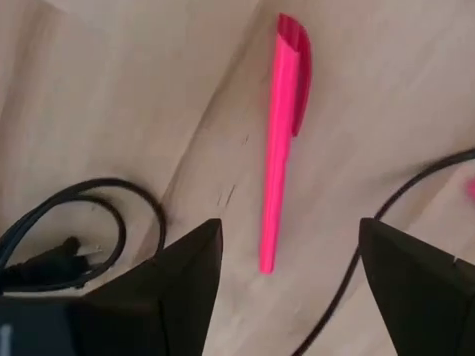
Query: On the wrist camera, does the arm need to shift up or down to be pointed dead at the pink marker?
Result: Up.
Query: How far past the fingertips, in the pointing direction, is the pink marker? A rough figure will do.
Result: 6 cm ahead.
